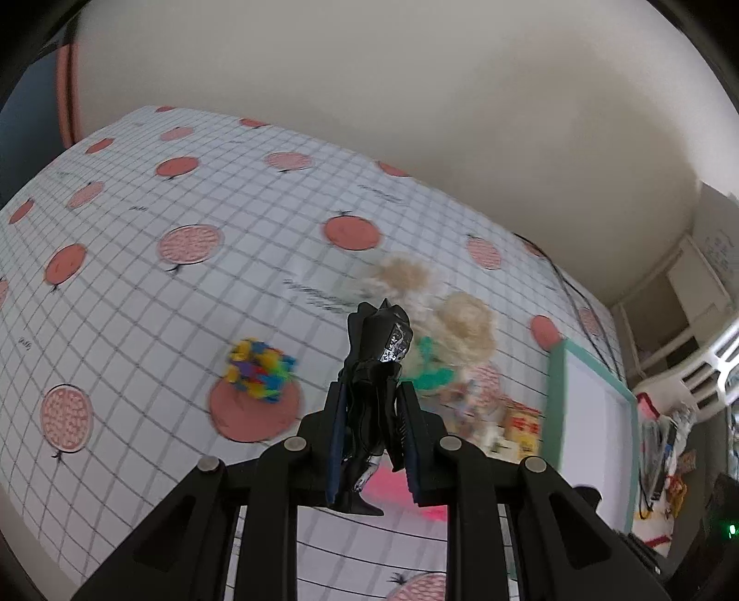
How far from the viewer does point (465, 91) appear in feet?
1.164

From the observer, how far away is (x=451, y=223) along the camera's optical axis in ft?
1.309

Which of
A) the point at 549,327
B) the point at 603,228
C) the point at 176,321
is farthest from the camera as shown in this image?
the point at 603,228

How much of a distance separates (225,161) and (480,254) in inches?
15.74

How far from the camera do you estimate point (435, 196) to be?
434mm

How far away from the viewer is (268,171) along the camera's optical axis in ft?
1.124

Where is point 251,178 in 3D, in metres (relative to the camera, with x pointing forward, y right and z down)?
(0.324, -0.157, -0.187)

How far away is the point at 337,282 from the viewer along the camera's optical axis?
27.2 cm

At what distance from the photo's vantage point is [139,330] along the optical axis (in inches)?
7.19

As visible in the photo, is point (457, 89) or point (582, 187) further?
point (582, 187)

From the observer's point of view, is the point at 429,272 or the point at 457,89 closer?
the point at 429,272

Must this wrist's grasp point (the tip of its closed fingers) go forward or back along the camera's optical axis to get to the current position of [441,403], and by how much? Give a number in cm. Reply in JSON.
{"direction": "forward", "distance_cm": 8.8}

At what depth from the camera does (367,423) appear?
4.29 inches

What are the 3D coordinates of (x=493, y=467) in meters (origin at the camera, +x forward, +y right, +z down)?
(0.068, 0.036, 0.043)

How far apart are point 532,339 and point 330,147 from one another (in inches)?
17.40

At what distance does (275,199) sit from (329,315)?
17.5 cm

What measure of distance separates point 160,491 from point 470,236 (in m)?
0.471

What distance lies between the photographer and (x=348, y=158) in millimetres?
420

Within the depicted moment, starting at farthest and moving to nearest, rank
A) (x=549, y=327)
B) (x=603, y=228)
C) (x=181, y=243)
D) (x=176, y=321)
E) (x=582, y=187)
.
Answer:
(x=603, y=228) > (x=582, y=187) > (x=549, y=327) > (x=181, y=243) > (x=176, y=321)

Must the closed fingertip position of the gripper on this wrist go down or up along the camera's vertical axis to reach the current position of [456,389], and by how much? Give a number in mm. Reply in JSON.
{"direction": "down", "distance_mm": 23}

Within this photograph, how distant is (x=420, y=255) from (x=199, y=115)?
550mm

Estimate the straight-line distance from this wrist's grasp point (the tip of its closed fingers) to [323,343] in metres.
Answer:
0.111

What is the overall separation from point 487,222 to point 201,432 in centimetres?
49.4

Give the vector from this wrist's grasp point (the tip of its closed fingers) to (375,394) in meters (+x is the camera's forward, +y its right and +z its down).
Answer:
(-0.018, 0.003, -0.004)

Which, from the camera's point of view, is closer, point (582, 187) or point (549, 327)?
point (549, 327)

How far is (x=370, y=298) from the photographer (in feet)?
0.825

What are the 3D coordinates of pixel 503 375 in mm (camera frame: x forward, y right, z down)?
(274, 144, 61)
